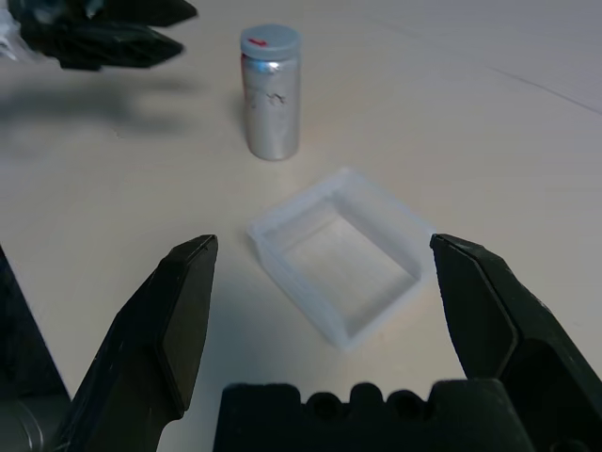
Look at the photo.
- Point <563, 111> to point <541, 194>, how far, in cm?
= 15
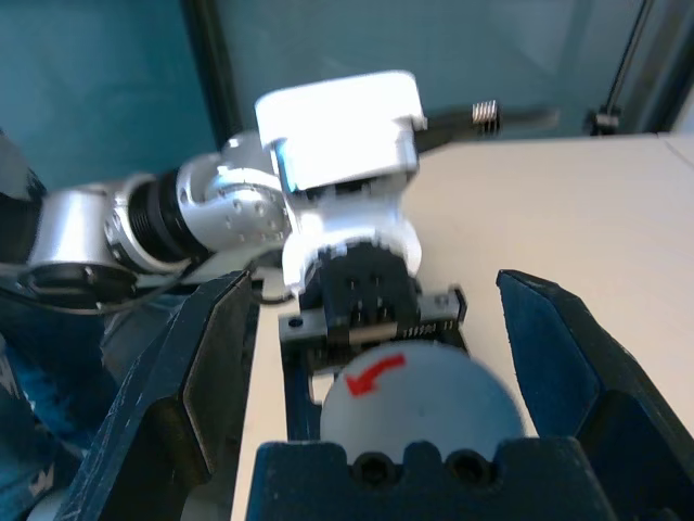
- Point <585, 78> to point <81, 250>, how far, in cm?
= 152
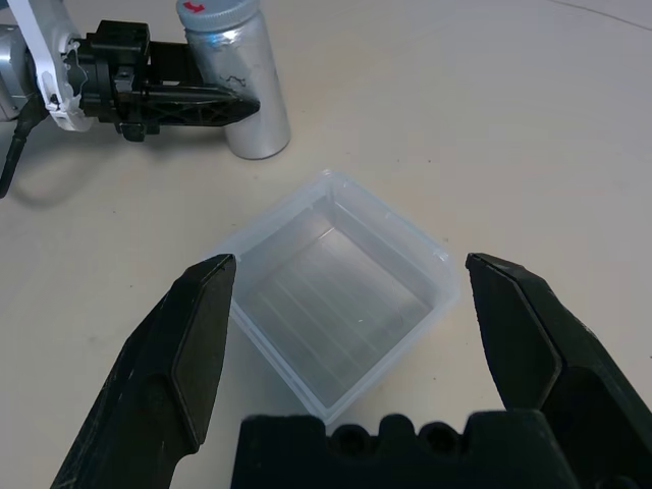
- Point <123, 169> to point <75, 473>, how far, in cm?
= 32
